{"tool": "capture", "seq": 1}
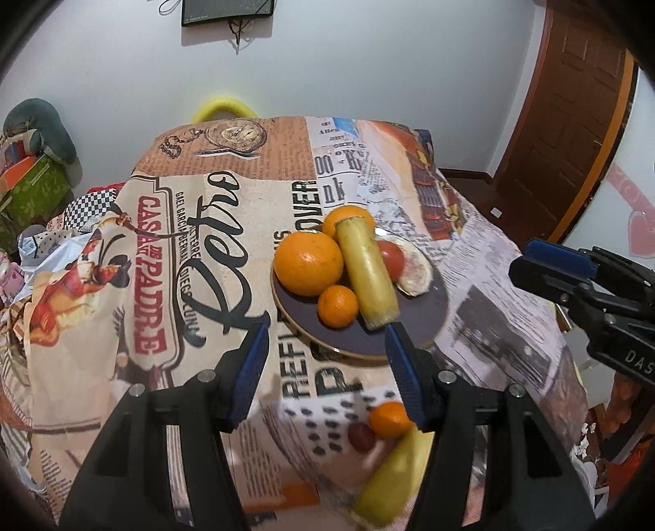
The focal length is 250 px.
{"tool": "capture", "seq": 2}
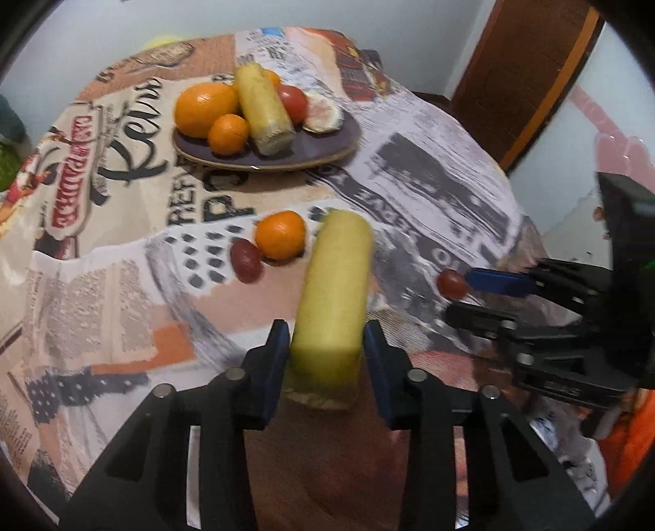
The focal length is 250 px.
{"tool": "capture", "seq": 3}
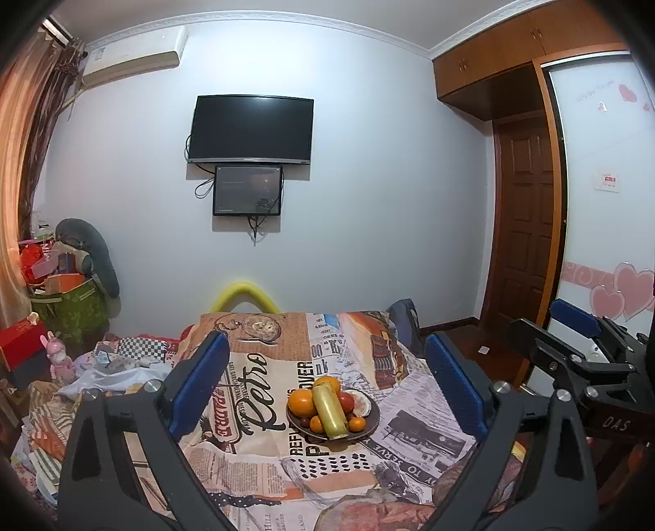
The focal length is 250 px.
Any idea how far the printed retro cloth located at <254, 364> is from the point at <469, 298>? Approx. 2.197 m.
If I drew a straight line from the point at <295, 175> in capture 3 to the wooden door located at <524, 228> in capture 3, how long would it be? Approx. 1.877 m.
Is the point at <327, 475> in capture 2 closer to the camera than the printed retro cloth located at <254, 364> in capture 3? Yes.
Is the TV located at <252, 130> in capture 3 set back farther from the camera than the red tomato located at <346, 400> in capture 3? Yes.
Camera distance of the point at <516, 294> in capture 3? Approx. 1.730 m.
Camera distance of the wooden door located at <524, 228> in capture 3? Approx. 1.633 m.
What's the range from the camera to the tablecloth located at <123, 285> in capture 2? Approx. 0.132 m.
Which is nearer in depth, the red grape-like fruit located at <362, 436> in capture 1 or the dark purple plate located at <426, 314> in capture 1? The red grape-like fruit.
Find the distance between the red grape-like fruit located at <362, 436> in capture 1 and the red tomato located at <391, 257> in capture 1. Approx. 0.176 m.
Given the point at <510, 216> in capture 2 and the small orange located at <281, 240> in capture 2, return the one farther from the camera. The point at <510, 216> in capture 2.
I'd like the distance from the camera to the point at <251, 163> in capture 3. Approx. 1.316 m.
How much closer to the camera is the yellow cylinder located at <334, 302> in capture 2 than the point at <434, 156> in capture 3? 1.613 m.
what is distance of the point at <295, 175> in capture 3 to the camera Approx. 1.467 m.
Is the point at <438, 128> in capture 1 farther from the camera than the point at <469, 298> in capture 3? No.
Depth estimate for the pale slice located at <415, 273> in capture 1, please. Approx. 0.274 m.
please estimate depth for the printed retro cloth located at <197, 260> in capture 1 Approx. 0.256 m.
